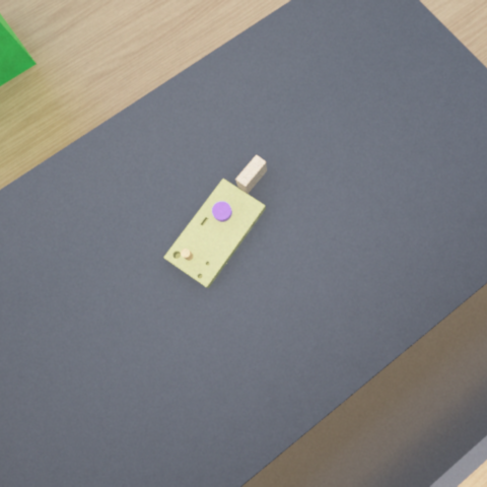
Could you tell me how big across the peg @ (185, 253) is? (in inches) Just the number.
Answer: 0.7
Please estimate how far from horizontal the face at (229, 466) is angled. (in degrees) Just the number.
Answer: 0
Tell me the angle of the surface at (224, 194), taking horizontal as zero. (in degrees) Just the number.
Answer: 0
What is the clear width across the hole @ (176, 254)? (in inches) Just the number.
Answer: 0.7
